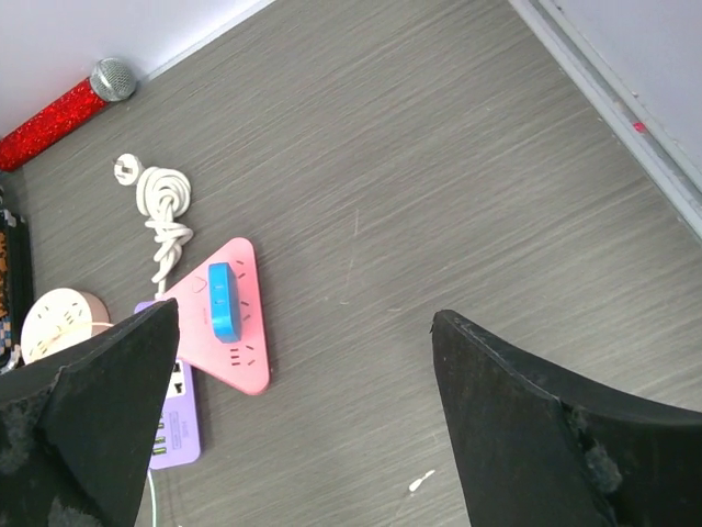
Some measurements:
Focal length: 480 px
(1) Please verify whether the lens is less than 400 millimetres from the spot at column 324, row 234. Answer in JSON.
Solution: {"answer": false}
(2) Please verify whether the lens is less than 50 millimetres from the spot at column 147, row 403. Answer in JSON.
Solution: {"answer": false}
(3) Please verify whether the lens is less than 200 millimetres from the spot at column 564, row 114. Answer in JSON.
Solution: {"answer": false}
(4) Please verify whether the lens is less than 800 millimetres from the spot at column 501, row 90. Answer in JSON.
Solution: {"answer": true}
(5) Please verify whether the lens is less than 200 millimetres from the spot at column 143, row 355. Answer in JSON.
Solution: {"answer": true}
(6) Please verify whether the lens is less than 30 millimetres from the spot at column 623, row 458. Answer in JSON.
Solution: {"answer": false}
